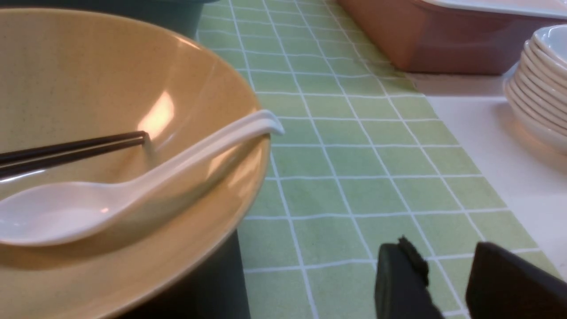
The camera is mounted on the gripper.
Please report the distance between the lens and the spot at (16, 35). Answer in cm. 24.0cm.
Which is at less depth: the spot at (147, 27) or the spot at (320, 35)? The spot at (147, 27).
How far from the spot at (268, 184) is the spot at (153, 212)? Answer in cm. 9.7cm.
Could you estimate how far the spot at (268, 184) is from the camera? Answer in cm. 30.0cm.
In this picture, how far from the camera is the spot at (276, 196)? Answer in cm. 29.2cm.
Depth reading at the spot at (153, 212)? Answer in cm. 22.4cm.
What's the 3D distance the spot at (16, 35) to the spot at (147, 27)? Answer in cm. 7.9cm.
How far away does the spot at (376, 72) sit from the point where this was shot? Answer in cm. 45.9cm.
